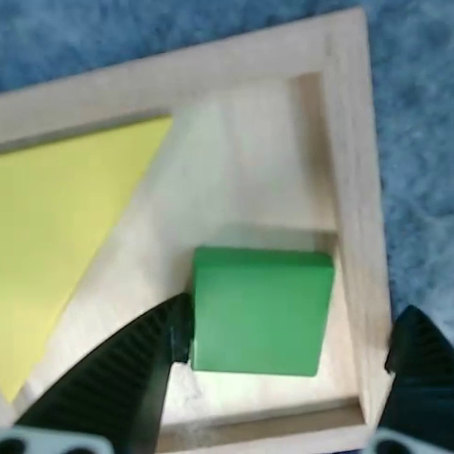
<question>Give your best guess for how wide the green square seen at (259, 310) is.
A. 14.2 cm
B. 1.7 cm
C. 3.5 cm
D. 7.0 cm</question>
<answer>C. 3.5 cm</answer>
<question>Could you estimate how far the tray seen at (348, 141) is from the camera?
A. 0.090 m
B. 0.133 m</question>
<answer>A. 0.090 m</answer>
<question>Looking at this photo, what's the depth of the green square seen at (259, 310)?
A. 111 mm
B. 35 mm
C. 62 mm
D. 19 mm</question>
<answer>A. 111 mm</answer>
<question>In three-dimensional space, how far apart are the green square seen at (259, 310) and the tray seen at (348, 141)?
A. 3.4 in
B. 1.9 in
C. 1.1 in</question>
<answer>B. 1.9 in</answer>
